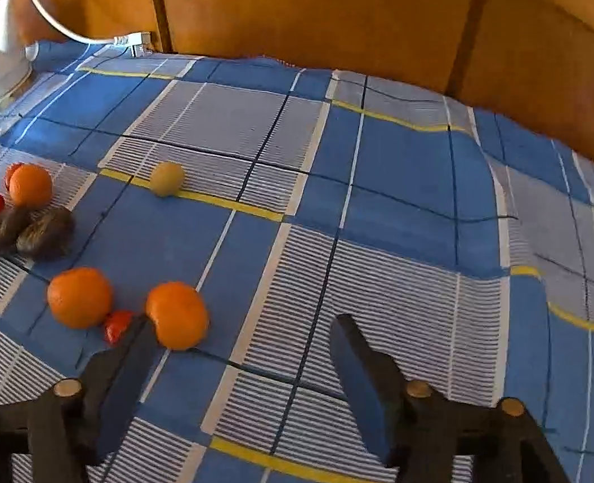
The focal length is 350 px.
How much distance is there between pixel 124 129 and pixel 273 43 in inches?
8.53

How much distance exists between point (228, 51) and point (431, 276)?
1.202ft

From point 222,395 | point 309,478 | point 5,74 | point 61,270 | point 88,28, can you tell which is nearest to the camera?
point 309,478

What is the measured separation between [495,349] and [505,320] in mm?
21

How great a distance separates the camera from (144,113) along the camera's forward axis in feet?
1.013

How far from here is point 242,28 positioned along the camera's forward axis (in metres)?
0.369

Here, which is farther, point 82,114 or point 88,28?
point 88,28

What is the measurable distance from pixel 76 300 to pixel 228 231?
0.113m

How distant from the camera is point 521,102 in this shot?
13.98 inches

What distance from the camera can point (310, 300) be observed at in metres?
0.215

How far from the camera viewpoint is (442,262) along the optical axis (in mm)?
239

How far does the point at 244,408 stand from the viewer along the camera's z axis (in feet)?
0.565

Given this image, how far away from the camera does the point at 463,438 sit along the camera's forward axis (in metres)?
0.066

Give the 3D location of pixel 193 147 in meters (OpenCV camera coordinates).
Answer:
(-0.088, -0.081, 0.283)

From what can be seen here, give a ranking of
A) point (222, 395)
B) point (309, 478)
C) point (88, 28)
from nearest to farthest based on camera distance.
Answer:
point (309, 478) < point (222, 395) < point (88, 28)

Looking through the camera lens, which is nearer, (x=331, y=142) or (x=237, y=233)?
(x=237, y=233)

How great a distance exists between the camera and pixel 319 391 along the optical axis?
0.596ft

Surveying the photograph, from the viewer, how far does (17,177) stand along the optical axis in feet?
0.678

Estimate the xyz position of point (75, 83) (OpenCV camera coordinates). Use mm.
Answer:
(-272, -199, 335)

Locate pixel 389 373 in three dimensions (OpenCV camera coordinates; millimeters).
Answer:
(25, 35, 85)

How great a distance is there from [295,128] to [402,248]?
0.146 meters

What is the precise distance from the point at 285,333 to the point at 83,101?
0.337m

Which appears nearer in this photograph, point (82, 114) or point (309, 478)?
point (309, 478)
